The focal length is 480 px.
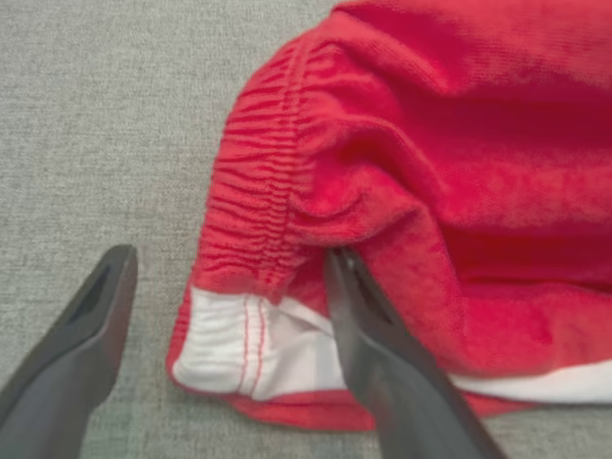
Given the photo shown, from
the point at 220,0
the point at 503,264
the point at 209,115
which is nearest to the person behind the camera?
the point at 503,264

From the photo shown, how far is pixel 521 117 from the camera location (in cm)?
10.5

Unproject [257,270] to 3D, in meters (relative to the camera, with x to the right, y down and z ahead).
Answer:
(-0.010, 0.008, 0.096)

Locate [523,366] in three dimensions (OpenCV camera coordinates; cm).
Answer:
(4.8, 3.1, 11.7)

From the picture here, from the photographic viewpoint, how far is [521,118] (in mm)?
105

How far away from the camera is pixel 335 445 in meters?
0.11

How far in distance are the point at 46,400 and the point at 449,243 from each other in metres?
0.09

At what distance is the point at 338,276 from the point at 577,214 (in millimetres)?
52

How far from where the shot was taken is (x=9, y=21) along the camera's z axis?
18.1 centimetres

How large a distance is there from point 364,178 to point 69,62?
5.34 inches

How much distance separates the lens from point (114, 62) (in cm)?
17.5

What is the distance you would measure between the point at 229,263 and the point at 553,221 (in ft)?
0.22

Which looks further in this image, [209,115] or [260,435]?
[209,115]

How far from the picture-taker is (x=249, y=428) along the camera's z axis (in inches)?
4.34

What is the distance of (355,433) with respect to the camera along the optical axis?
0.376ft

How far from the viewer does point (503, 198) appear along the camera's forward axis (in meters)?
0.11

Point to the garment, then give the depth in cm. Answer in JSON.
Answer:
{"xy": [520, 143], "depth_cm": 10.9}

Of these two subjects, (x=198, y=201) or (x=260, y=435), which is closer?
(x=260, y=435)
